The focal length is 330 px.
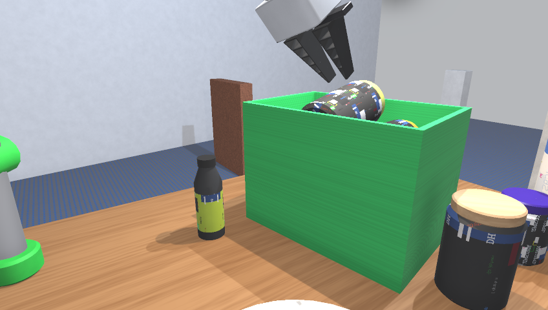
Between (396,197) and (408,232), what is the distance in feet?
0.147

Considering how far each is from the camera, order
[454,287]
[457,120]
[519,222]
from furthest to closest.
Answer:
[457,120] → [454,287] → [519,222]

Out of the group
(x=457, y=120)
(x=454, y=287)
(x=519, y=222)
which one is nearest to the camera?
(x=519, y=222)

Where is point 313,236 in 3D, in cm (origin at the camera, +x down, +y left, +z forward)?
(12.8, -6.1, 51.1)

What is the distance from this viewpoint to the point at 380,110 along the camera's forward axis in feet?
1.759

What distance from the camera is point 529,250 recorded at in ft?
1.529

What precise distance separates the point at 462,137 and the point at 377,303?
0.906 feet

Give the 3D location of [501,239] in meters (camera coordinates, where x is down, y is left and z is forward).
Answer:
(0.094, -0.250, 0.359)

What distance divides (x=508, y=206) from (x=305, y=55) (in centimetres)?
29.4

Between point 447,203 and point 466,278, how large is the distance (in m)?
0.149

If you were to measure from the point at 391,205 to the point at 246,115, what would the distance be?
277mm

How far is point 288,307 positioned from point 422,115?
0.371 m

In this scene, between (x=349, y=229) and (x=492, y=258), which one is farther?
(x=349, y=229)

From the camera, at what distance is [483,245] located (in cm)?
36.7

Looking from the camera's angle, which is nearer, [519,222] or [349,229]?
[519,222]

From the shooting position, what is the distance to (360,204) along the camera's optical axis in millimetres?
436

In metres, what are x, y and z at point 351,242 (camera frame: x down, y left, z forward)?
(0.124, -0.110, 0.462)

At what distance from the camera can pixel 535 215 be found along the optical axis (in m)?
0.454

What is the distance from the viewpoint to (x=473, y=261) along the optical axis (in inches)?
14.87

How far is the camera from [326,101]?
473 millimetres

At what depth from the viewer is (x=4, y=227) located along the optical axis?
433mm

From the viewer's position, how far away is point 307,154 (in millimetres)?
481
